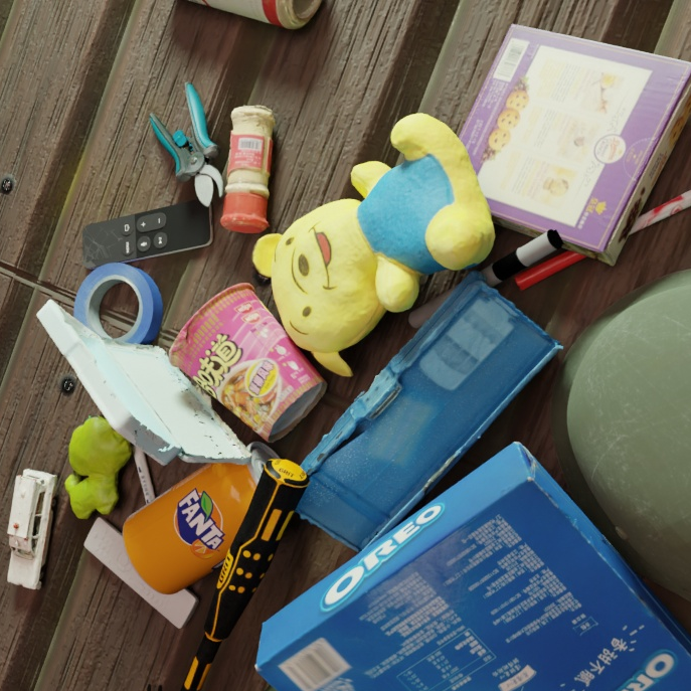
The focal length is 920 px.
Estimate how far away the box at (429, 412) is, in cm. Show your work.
Endpoints: (519, 308), (320, 528)
Physical size: about 21.8 cm
Size in pixels = sqrt((519 - 320)^2 + (528 - 308)^2) = 297 px
Distance from the camera = focal length * physical size / size in pixels = 920 * 21.8 / 297 = 67.5 cm
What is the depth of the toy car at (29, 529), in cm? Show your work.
Endpoints: (37, 470), (19, 586)
Physical size: about 11.4 cm
Size in pixels = sqrt((37 - 19)^2 + (586 - 470)^2) = 117 px
Distance from the camera = focal length * physical size / size in pixels = 920 * 11.4 / 117 = 89.6 cm
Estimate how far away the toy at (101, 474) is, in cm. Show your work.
Endpoints: (107, 420), (77, 518)
Physical size: about 9.6 cm
Size in pixels = sqrt((107 - 77)^2 + (518 - 420)^2) = 102 px
Distance from the camera = focal length * physical size / size in pixels = 920 * 9.6 / 102 = 86.6 cm
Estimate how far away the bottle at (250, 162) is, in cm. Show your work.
Endpoints: (251, 105), (244, 233)
Physical size: about 11.5 cm
Size in pixels = sqrt((251 - 244)^2 + (233 - 105)^2) = 128 px
Distance from the camera = focal length * physical size / size in pixels = 920 * 11.5 / 128 = 82.7 cm
